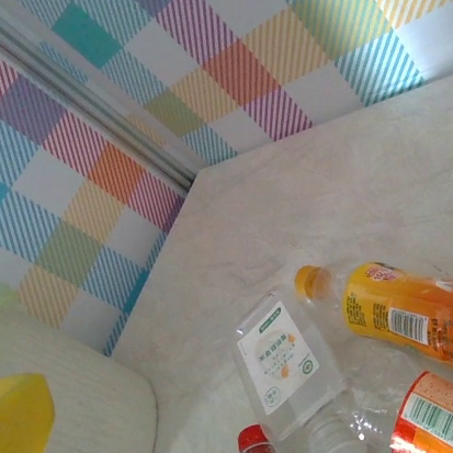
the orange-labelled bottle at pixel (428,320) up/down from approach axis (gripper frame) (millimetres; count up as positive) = -106
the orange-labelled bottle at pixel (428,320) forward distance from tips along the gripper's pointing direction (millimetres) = 160
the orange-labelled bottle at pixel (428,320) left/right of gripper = right
